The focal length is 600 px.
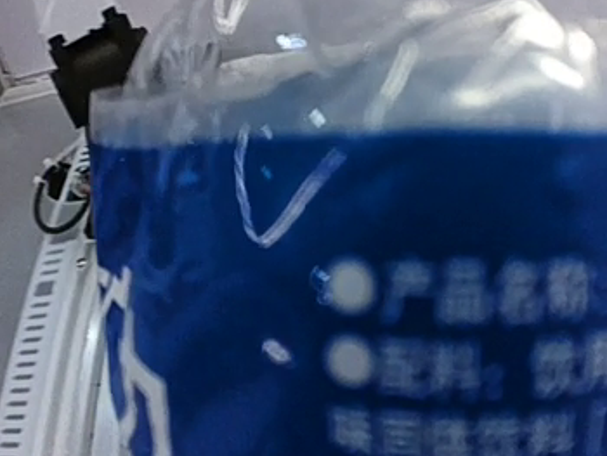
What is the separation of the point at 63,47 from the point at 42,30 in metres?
0.021

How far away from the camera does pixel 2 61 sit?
69.4 centimetres

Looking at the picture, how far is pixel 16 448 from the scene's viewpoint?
1.218 feet

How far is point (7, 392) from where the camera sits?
1.326ft

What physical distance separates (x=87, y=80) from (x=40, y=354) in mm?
209

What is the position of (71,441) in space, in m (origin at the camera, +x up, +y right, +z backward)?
(-0.144, -0.158, -0.369)

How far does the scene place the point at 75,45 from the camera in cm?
42.1

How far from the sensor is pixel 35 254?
49.7 cm

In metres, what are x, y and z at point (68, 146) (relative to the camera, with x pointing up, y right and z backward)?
(0.081, -0.248, -0.594)

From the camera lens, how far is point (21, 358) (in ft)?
1.390

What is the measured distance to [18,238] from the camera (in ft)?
1.686

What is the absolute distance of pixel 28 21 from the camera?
2.171 ft
